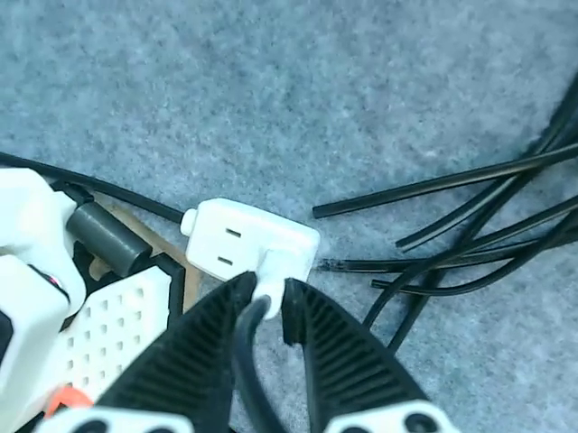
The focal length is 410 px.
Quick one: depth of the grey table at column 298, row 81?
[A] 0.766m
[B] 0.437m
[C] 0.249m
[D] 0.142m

D

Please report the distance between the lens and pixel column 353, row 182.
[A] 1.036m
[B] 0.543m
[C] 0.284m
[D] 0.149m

D

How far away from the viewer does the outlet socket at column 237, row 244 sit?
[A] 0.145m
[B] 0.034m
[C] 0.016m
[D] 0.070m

A

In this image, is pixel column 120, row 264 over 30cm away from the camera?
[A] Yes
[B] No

B

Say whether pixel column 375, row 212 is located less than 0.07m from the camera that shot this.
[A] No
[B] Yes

A

